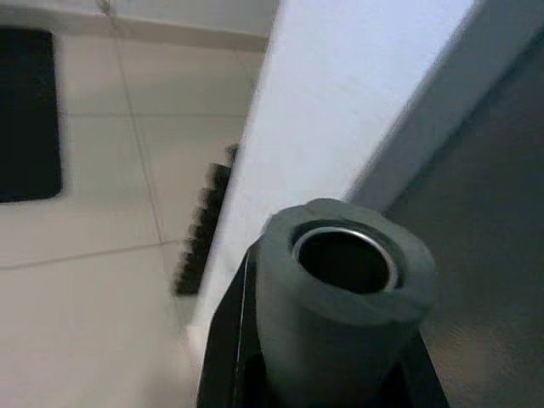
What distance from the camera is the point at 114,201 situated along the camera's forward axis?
898 mm

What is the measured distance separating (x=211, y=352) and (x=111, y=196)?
3.072ft

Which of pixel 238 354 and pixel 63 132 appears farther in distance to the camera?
pixel 63 132

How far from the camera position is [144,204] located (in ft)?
3.003

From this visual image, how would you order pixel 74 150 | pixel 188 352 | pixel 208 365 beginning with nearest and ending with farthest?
1. pixel 208 365
2. pixel 188 352
3. pixel 74 150

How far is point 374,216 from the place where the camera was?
2.71 inches

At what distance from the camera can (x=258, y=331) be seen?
64mm

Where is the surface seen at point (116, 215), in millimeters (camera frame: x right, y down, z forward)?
(-396, 42, 877)

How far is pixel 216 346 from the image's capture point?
0.064 m

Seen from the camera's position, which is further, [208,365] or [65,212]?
[65,212]

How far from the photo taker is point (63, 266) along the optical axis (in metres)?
0.777

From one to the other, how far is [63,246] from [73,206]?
0.108 m

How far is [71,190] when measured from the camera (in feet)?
2.904

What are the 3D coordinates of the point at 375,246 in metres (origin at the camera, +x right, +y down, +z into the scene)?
(0.019, 0.009, 0.066)

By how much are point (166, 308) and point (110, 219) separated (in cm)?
27.3

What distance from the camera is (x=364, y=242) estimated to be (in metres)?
0.067

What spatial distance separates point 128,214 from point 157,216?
7.1 centimetres

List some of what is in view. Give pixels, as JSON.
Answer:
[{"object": "broom handle", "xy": [344, 292]}]
